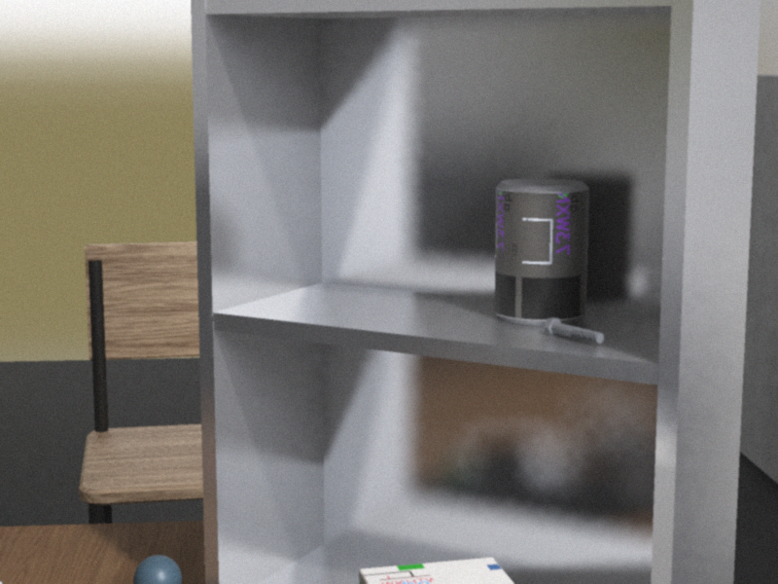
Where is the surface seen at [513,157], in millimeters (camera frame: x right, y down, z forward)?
(106, -115, 1145)

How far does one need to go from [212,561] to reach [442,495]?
0.717ft

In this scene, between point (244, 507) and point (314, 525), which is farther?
point (314, 525)

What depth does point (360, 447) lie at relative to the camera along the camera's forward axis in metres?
1.27

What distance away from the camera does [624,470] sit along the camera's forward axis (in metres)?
1.14

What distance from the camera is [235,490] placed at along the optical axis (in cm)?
116.8

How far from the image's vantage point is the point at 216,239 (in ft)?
3.65

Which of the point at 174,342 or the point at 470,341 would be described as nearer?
the point at 470,341

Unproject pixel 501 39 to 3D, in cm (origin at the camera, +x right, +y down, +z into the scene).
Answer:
(9.5, -21.3, 113.4)

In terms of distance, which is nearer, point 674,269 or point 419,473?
point 674,269

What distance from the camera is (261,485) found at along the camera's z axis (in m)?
1.20

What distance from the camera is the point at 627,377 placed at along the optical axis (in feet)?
3.10

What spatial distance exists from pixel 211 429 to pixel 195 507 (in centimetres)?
265.1

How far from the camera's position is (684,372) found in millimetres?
934

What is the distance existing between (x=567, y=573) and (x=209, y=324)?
382mm

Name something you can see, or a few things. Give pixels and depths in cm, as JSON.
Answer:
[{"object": "can", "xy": [541, 250], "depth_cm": 105.0}]

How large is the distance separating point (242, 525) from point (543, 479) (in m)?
0.27

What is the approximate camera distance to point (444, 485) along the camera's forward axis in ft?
4.03
